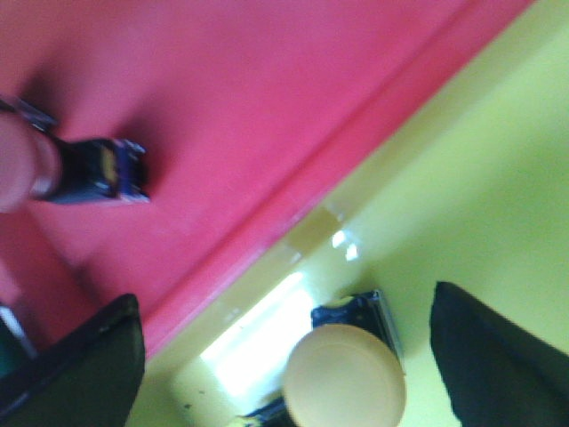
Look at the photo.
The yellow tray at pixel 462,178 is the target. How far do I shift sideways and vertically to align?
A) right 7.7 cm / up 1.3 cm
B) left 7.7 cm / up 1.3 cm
A
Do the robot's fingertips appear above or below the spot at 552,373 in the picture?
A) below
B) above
B
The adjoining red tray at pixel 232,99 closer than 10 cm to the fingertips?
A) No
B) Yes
A
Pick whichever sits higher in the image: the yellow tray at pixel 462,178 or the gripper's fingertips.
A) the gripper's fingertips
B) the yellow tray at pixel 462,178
B
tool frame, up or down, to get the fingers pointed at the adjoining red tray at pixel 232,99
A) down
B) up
B
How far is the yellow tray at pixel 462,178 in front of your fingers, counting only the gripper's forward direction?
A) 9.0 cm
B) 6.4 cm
A
